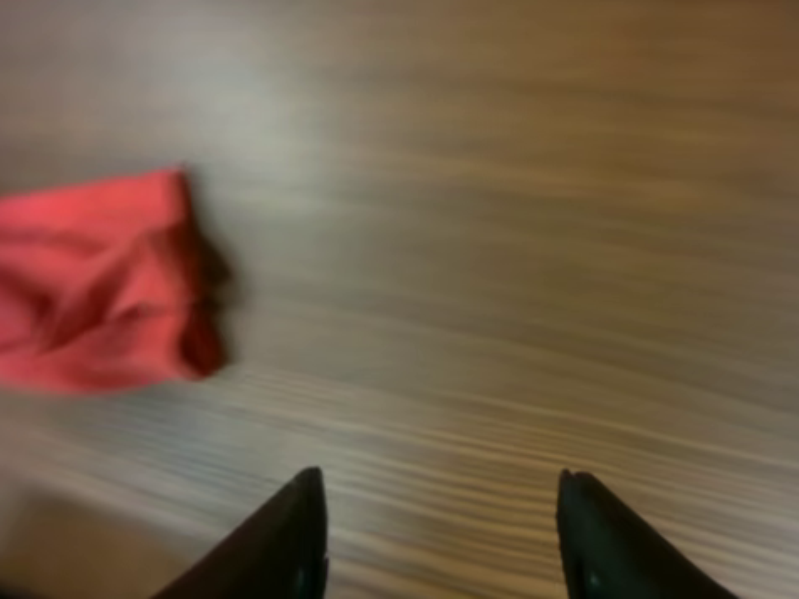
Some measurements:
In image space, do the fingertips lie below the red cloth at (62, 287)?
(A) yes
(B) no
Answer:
A
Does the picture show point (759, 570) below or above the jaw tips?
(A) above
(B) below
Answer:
B
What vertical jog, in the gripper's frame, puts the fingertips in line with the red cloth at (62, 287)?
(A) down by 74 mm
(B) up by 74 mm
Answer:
A
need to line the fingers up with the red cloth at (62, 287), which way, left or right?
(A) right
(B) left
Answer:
B
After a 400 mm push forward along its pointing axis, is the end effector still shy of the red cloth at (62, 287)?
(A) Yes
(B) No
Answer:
B
